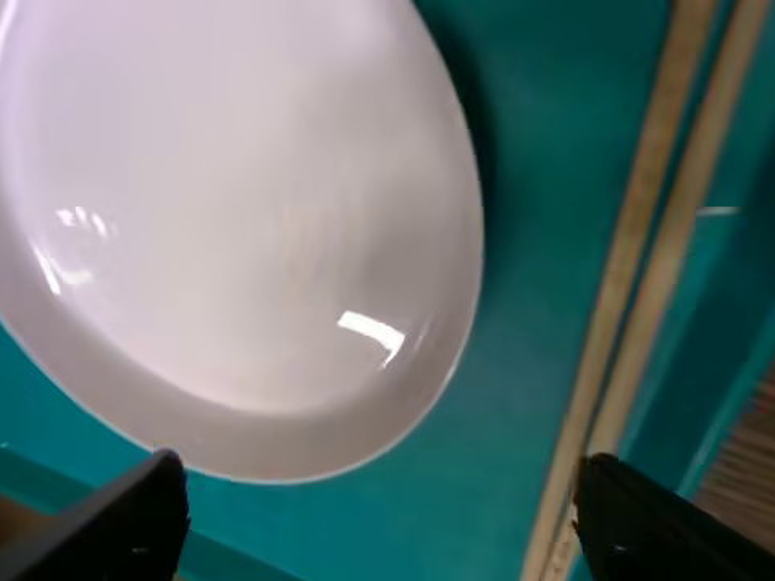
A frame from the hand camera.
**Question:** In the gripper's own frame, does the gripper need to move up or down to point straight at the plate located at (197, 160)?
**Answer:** Up

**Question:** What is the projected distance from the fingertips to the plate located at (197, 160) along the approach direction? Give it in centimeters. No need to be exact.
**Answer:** Roughly 9 cm

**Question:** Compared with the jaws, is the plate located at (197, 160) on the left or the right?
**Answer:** Left

